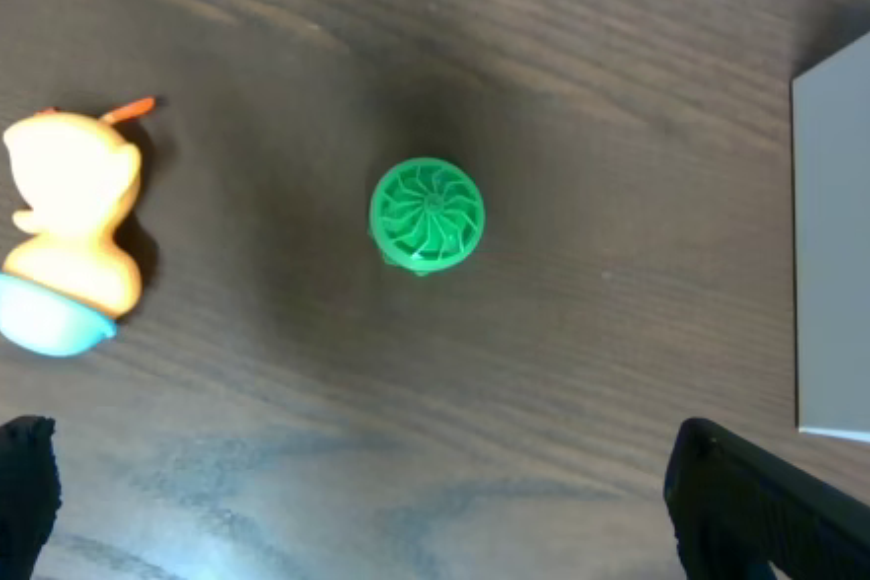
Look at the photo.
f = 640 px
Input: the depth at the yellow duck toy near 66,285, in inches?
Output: Somewhere near 9.9 inches.
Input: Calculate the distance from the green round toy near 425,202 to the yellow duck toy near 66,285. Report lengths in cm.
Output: That's roughly 15.2 centimeters.
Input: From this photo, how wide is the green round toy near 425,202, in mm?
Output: Best guess: 51 millimeters.
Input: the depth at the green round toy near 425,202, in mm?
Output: Looks like 285 millimeters.
